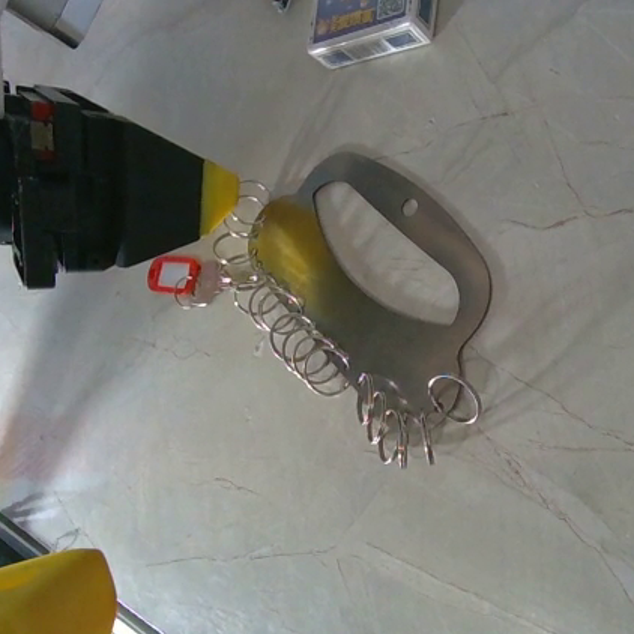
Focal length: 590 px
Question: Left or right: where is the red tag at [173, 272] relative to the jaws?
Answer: left

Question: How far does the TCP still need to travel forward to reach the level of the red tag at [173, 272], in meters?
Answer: 0.260

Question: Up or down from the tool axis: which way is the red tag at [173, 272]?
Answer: down

